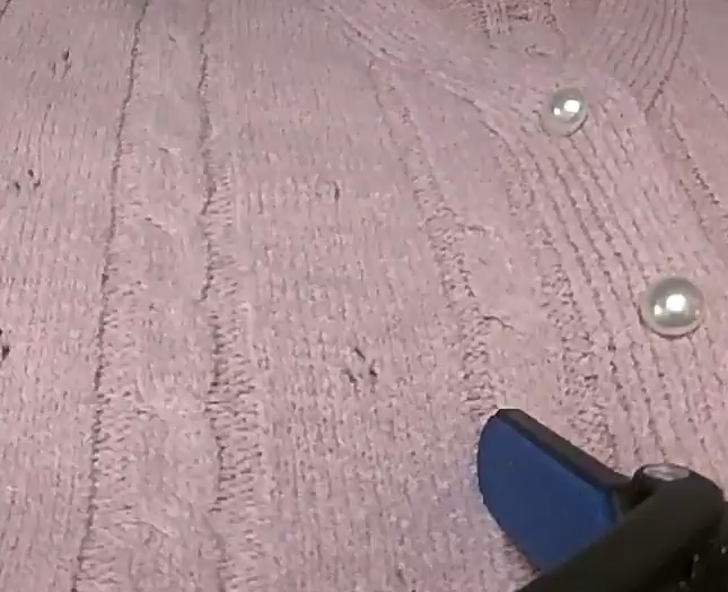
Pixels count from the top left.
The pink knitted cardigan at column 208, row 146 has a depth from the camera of 20.0cm.
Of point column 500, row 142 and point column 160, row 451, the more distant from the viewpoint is point column 500, row 142.
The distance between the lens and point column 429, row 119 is 21.2cm.
